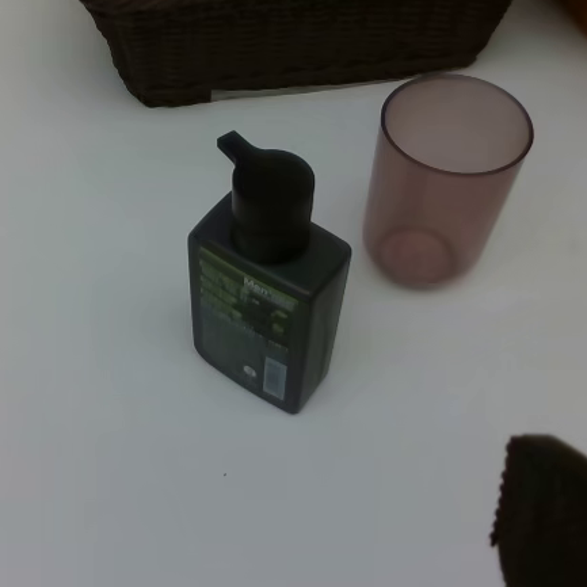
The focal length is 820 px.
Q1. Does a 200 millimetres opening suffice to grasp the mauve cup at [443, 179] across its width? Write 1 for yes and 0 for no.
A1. 1

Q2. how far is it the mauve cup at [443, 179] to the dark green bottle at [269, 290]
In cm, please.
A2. Somewhere around 9.9 centimetres.

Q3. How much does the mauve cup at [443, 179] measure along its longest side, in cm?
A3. Looks like 11.2 centimetres.

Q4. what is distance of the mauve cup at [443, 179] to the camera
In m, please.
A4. That's 0.363 metres.

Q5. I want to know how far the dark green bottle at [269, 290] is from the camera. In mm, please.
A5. The dark green bottle at [269, 290] sits about 328 millimetres away.

